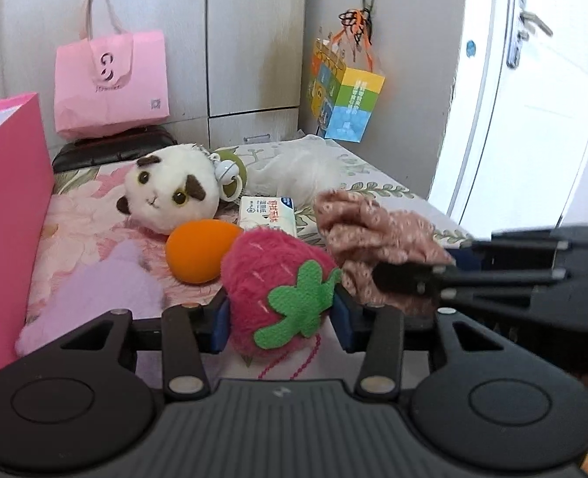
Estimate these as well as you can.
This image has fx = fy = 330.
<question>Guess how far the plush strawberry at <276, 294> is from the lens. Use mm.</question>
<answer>128 mm from the camera.</answer>
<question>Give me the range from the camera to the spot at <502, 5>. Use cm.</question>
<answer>45.3 cm or so.</answer>
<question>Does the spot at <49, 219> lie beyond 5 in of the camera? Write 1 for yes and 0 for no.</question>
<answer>1</answer>
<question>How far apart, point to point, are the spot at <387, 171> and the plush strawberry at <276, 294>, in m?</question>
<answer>0.747 m or so.</answer>
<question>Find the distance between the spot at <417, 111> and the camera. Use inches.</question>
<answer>Maybe 25.9 in.</answer>
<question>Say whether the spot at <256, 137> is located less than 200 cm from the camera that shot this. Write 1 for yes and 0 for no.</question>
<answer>1</answer>
